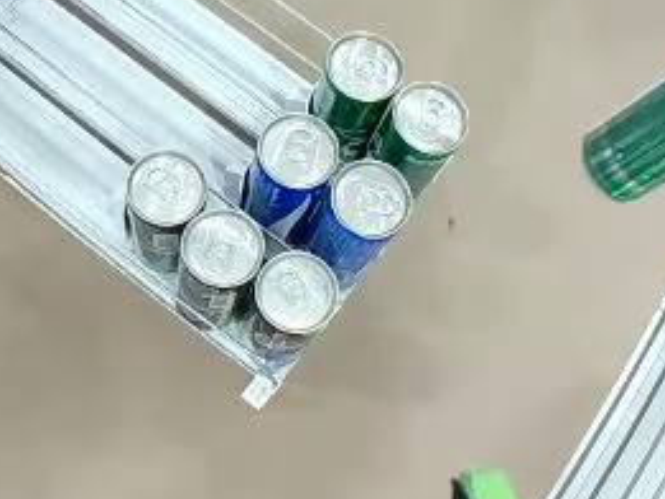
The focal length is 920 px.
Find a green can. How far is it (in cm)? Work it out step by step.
Position in the image: (360, 82)
Opposite edges: (323, 79), (385, 109)
Size in pixels = √((385 − 323)² + (109 − 79)²) = 69 px
Real size ≈ 4.5 cm
Depth = focal length × real size ÷ size in pixels = 920 × 4.5 ÷ 69 = 60.0 cm
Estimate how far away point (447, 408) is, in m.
0.66
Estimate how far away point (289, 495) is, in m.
0.64
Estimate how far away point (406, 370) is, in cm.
67.1
